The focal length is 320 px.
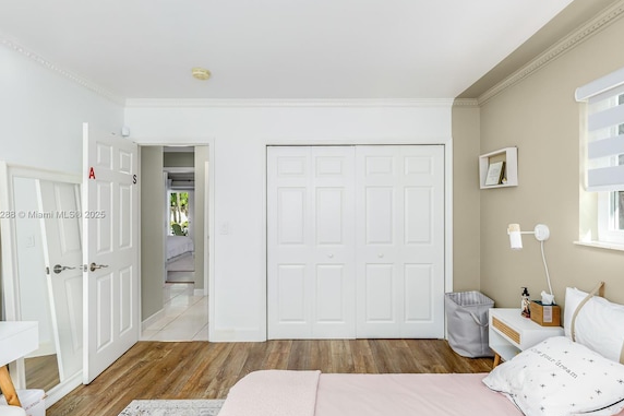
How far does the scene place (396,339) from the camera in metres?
3.49

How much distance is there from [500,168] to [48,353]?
13.1 feet

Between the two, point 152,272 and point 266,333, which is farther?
point 152,272

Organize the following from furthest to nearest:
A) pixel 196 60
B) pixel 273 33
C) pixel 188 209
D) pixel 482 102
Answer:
1. pixel 188 209
2. pixel 482 102
3. pixel 196 60
4. pixel 273 33

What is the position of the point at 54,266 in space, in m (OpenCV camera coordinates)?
(-1.98, 0.45, 2.49)

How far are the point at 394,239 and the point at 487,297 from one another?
3.51 ft

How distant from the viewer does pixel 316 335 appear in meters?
3.51

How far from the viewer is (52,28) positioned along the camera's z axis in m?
2.14

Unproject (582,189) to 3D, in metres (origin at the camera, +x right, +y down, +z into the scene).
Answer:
(1.74, -0.12, 2.08)

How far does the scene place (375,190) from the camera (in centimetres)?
353

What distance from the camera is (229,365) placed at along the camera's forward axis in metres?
2.92

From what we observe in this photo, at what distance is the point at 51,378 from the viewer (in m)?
2.41

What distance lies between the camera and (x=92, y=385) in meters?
2.57

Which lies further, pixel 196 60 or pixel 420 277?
pixel 420 277

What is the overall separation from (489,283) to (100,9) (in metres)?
3.84

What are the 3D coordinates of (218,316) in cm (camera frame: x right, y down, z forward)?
(-100, 116, 346)

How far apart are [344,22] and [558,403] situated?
223cm

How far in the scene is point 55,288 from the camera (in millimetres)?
2487

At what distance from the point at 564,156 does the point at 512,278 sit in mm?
1174

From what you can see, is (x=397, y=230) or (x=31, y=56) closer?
(x=31, y=56)

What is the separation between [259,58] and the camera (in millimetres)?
2536

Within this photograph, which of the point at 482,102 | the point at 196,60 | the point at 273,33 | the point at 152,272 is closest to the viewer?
the point at 273,33

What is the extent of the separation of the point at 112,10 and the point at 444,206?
10.7 ft
